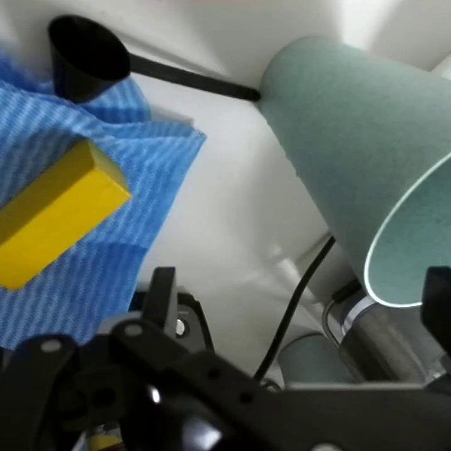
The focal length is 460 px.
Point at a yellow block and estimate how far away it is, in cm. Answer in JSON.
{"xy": [76, 193], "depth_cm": 21.6}
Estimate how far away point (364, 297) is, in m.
0.355
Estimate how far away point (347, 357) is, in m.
0.357
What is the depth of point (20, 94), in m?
0.190
